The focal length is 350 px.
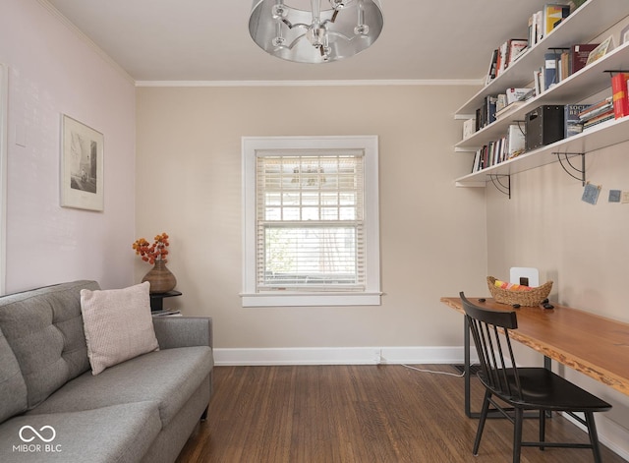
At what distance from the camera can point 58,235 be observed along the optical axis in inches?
96.8

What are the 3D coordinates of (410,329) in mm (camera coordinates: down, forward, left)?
(982, 3541, -957)

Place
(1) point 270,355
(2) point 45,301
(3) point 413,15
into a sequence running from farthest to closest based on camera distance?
1. (1) point 270,355
2. (3) point 413,15
3. (2) point 45,301

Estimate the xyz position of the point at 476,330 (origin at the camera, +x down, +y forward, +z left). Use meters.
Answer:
(0.54, 1.94, -0.88)

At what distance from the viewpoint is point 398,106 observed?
3592mm

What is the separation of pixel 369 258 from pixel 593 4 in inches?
94.5

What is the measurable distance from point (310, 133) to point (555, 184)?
2154 mm

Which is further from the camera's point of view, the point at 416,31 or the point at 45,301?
the point at 416,31

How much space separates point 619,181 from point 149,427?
9.05 feet

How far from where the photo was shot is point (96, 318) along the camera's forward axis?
2.08 metres

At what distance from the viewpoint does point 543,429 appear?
6.61 feet

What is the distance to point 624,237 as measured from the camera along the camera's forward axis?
6.62 feet

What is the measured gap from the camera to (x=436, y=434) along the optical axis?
225 centimetres

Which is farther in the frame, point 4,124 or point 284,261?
point 284,261

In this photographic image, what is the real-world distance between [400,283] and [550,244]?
135 centimetres

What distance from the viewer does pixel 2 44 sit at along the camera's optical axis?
2.03 meters

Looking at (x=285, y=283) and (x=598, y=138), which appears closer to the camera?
(x=598, y=138)

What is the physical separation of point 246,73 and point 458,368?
3.46 m

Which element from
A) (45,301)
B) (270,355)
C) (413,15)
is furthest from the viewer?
(270,355)

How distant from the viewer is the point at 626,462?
1978mm

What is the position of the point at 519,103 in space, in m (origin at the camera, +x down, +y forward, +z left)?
(-0.89, 2.47, -1.43)

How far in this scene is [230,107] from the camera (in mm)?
3580

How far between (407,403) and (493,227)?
186 cm
